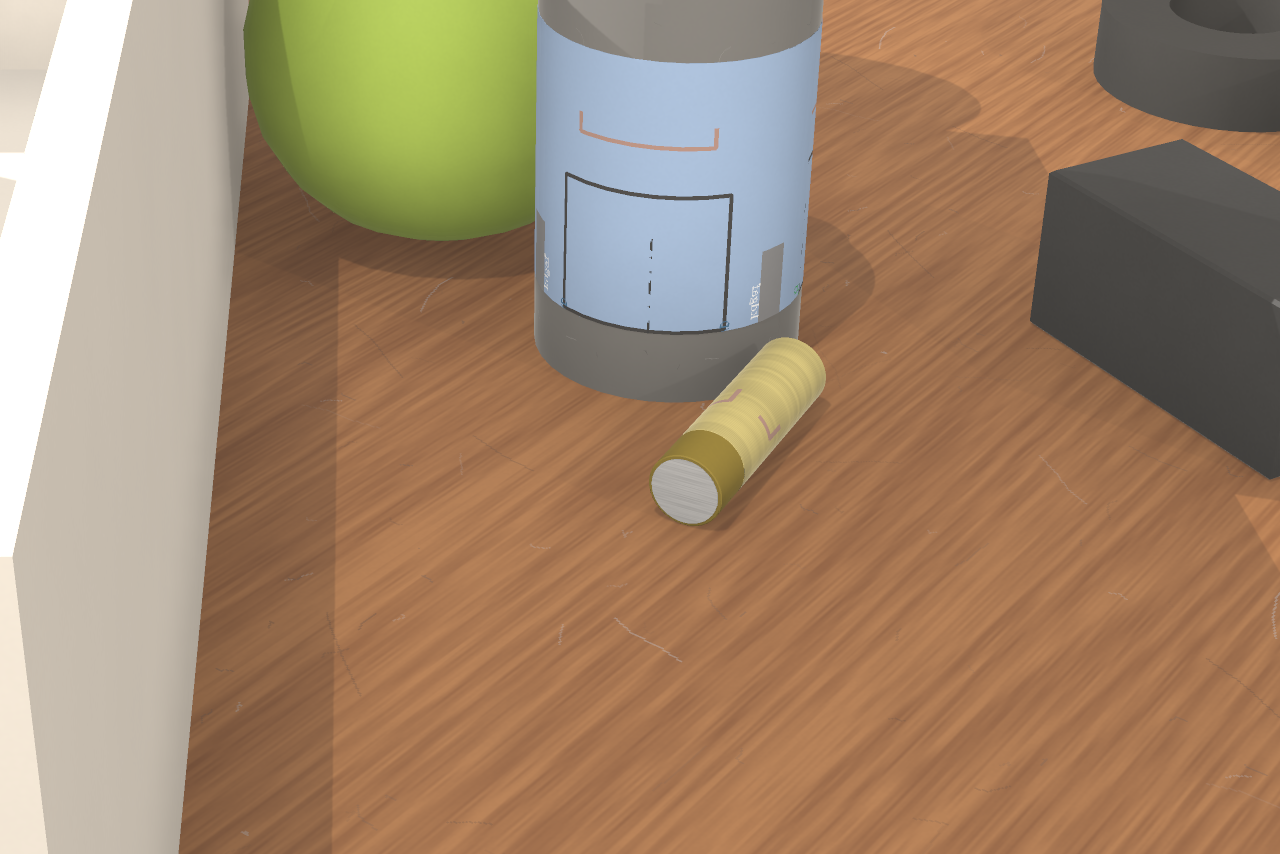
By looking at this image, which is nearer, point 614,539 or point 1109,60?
point 614,539

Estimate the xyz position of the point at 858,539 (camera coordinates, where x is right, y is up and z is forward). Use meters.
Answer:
(0.039, -0.020, 0.430)

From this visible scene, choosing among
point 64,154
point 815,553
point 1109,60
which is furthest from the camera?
point 1109,60

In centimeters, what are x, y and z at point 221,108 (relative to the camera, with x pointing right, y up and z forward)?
(-8.4, 6.4, 48.7)

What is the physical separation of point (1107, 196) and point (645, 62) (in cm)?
10.1

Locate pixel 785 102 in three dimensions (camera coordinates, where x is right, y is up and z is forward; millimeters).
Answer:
(27, 60, 446)

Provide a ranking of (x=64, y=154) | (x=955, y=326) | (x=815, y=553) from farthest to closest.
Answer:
(x=955, y=326) → (x=815, y=553) → (x=64, y=154)

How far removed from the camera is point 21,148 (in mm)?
553

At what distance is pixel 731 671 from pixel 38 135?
0.530 ft

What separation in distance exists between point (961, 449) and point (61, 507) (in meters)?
0.251

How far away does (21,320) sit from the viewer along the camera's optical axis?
9.44 inches

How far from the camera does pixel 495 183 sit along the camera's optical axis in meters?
0.492

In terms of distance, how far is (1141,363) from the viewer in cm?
47.4

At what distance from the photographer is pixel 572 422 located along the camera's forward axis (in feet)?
1.514

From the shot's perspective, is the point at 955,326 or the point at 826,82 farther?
the point at 826,82

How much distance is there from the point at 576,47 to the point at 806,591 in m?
0.108

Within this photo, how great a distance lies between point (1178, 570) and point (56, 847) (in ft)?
0.815

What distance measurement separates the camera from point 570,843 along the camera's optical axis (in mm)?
357

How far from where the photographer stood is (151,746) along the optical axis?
1.039 ft

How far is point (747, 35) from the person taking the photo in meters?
0.433

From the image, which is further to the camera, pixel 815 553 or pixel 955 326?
pixel 955 326

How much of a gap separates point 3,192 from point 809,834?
264 millimetres

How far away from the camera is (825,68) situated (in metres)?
0.618
